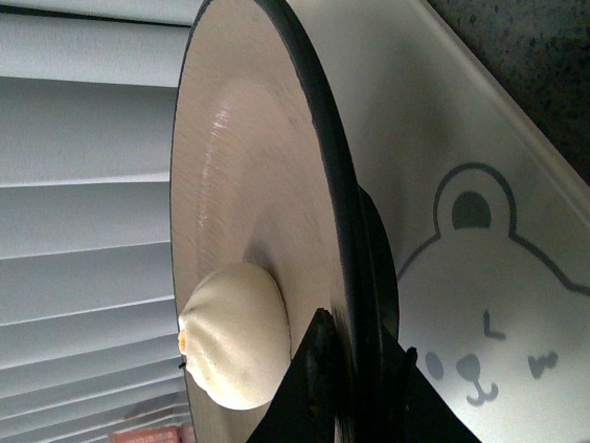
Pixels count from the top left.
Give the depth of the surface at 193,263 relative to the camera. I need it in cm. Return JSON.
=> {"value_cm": 25.3}
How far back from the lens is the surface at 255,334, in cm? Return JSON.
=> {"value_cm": 14.7}
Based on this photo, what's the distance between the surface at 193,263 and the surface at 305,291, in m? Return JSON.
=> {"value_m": 0.132}
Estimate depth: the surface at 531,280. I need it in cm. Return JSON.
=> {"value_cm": 11.0}
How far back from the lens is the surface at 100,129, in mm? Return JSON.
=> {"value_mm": 346}
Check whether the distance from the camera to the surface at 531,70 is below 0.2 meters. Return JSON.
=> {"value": true}
